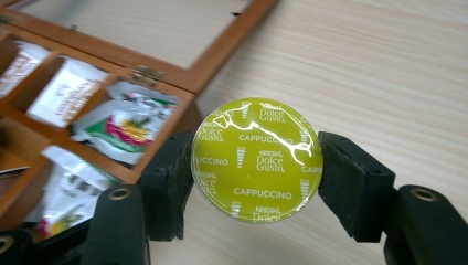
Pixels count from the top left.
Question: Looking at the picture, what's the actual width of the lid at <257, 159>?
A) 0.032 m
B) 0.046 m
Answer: B

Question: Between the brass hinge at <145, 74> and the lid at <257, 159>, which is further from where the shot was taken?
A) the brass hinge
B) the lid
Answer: A

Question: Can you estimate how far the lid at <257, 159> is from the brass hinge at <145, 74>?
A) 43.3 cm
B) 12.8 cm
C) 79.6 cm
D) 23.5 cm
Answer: B

